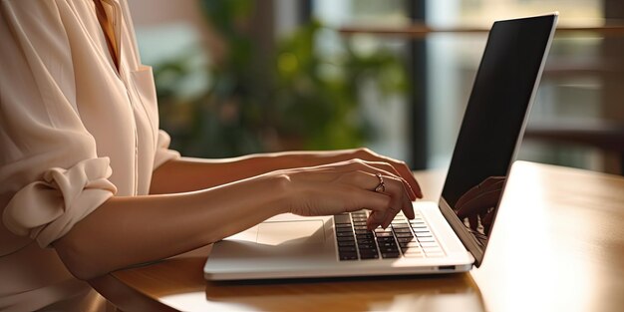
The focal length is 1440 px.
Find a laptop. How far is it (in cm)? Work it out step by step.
Pixel: (434, 222)
Endpoints: (209, 279), (556, 19)
Size in the image = sqrt((556 - 209)^2 + (279 - 19)^2) = 434 px
Actual size ≈ 39.2 cm
Distance = focal length * actual size / size in the image = 1440 * 39.2 / 434 = 130.1 cm
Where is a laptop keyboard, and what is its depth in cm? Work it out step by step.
Pixel: (384, 238)
Endpoints: (336, 235), (437, 242)
Size in the image = sqrt((437 - 336)^2 + (242 - 235)^2) = 101 px
Actual size ≈ 9.2 cm
Distance = focal length * actual size / size in the image = 1440 * 9.2 / 101 = 131.2 cm
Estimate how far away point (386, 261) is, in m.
1.229
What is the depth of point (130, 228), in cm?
126.4
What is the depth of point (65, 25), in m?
1.333
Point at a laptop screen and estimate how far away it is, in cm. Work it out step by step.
Pixel: (494, 126)
Endpoints: (461, 237), (526, 18)
Size in the image = sqrt((526 - 461)^2 + (237 - 18)^2) = 228 px
Actual size ≈ 21.0 cm
Distance = focal length * actual size / size in the image = 1440 * 21.0 / 228 = 132.6 cm
